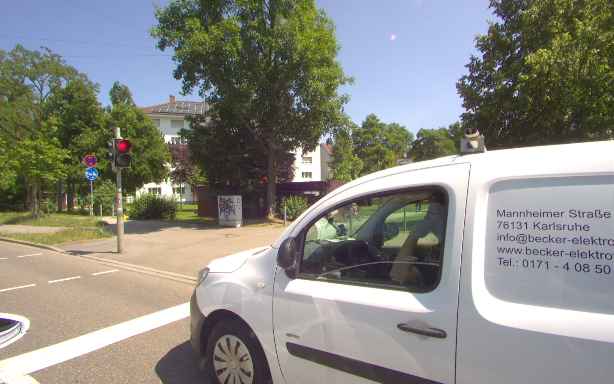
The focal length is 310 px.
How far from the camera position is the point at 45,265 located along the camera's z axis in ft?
23.9

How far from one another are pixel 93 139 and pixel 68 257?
2852cm

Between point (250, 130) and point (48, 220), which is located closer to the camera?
point (250, 130)

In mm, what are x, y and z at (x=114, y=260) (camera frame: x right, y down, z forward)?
(-4786, 1496, 7782)

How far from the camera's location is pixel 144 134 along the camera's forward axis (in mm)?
29302

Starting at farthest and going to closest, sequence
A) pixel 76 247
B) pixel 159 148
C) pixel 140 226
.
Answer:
pixel 159 148, pixel 140 226, pixel 76 247

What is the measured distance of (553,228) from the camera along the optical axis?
54.6 inches

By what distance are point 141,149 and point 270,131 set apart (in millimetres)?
19106

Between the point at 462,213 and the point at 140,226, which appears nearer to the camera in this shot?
the point at 462,213

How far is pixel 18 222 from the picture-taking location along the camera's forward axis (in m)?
18.1

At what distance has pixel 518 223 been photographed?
1.43m

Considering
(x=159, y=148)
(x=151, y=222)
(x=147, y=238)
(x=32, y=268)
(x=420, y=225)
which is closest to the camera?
(x=420, y=225)

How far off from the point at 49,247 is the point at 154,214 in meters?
10.3

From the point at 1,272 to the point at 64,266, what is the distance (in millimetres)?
1039

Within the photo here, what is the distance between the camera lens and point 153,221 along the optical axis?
689 inches

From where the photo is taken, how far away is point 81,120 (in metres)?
34.2

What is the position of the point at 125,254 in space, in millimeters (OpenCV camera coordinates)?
(-4865, 1465, 8387)

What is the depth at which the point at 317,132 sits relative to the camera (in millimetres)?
16307

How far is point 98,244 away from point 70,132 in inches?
1197

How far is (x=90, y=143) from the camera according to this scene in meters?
31.4

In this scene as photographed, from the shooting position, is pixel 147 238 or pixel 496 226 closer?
pixel 496 226

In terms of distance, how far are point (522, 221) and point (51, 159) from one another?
22.7 meters

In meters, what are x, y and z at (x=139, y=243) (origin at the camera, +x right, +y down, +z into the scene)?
(-5.37, 1.40, 10.06)
